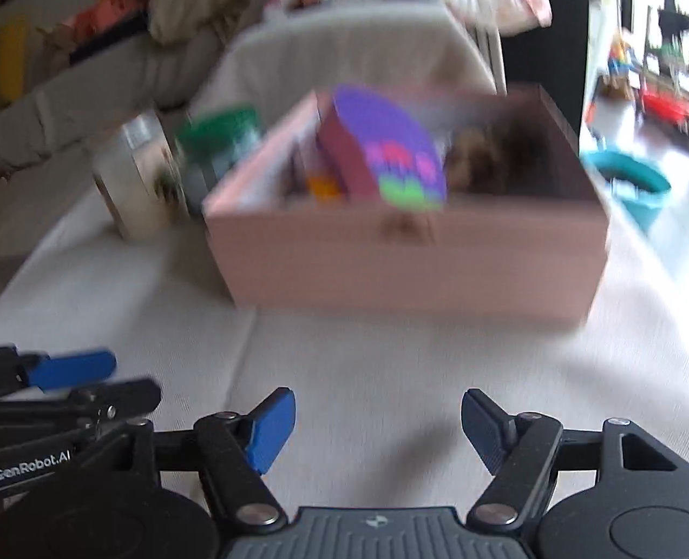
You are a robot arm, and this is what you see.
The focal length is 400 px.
(1) In this picture, how far from the camera is the surface at x=355, y=110? Round it.
Solution: Roughly 9 inches from the viewpoint.
(2) Find the distance between the surface at x=69, y=117 and the pink-purple divider at x=387, y=151. Round it.
Solution: Close to 55 inches.
(3) Find the difference in distance from the camera, the surface at x=361, y=10 versus the pink-purple divider at x=387, y=151. Round it.
Solution: Just about 6 inches.
(4) Estimate depth: the surface at x=495, y=232. Round it.
Solution: I'd estimate 6 inches.
